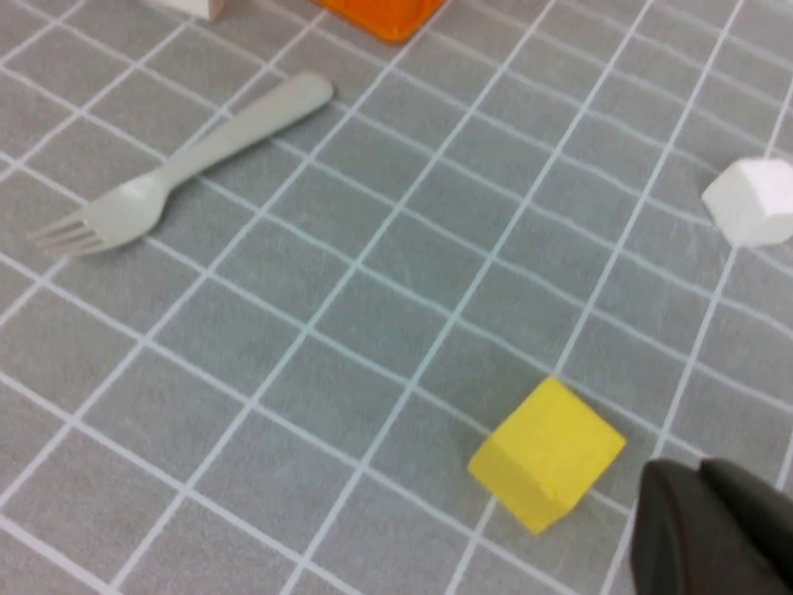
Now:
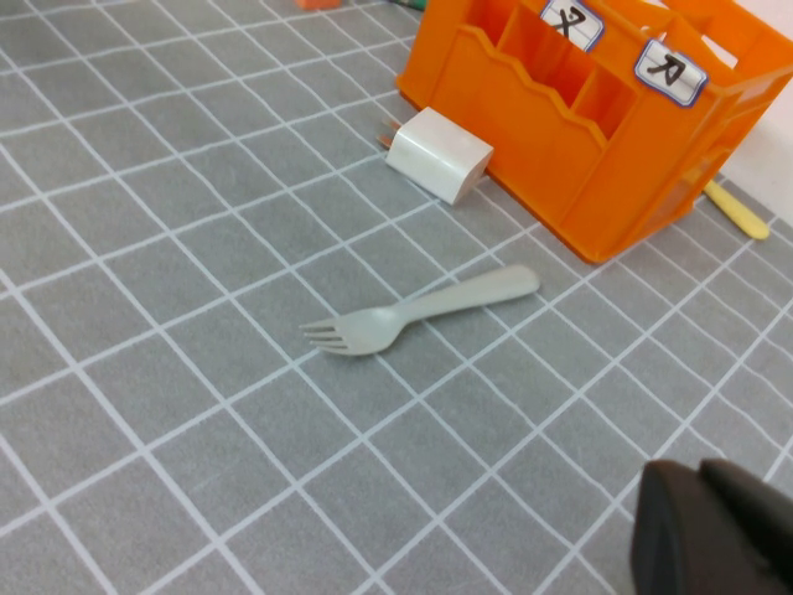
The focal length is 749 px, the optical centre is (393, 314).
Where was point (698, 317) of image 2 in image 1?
[530, 71]
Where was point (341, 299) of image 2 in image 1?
[88, 182]
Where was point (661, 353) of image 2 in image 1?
[489, 129]
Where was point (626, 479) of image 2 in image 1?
[463, 287]
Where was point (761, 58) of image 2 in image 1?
out of view
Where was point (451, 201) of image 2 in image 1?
[208, 15]
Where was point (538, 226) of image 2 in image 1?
[324, 14]
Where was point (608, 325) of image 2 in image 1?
[425, 113]
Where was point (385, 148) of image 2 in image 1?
out of view
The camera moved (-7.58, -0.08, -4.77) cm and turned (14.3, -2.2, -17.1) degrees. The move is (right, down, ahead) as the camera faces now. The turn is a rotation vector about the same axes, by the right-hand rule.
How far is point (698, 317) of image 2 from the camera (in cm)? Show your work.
In image 1: (530, 71)
Lens distortion: small
Without the rotation = (530, 71) rotated by (-14.3, 2.2, 17.1) degrees = (590, 315)
Parallax in x = 590 − 698 = -108 px
Pixels from centre = 590 − 393 = 197 px
Depth = (focal length × move right − pixels from centre × move ahead) ÷ parallax = (749 × (-7.58) − 197 × (-4.77)) ÷ (-108) = (-5677.42 − (-939.69)) ÷ (-108) = -4737.73 ÷ (-108) = 43.9 cm
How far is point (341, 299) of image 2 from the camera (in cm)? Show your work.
In image 1: (88, 182)
Lens distortion: small
Without the rotation = (88, 182) rotated by (-14.3, 2.2, 17.1) degrees = (151, 292)
Parallax in x = 151 − 341 = -190 px
Pixels from centre = 151 − 393 = -242 px
Depth = (focal length × move right − pixels from centre × move ahead) ÷ parallax = (749 × (-7.58) − (-242) × (-4.77)) ÷ (-190) = (-5677.42 − 1154.34) ÷ (-190) = -6831.76 ÷ (-190) = 36.0 cm
